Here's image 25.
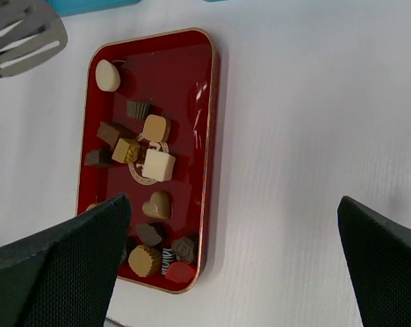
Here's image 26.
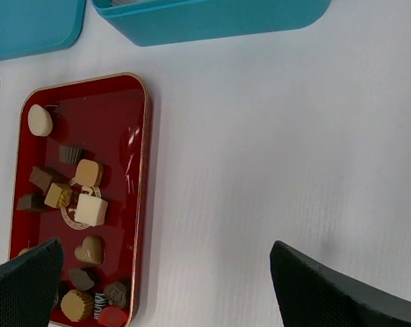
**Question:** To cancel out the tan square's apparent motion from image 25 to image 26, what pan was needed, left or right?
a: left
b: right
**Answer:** a

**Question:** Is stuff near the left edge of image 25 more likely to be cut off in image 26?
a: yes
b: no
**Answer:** a

